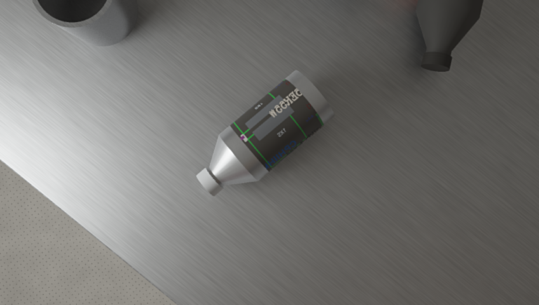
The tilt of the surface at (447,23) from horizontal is 29°.
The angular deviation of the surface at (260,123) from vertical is 70°.
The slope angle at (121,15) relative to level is 89°.
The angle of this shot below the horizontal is 90°.
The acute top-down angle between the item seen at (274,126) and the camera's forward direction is 50°.
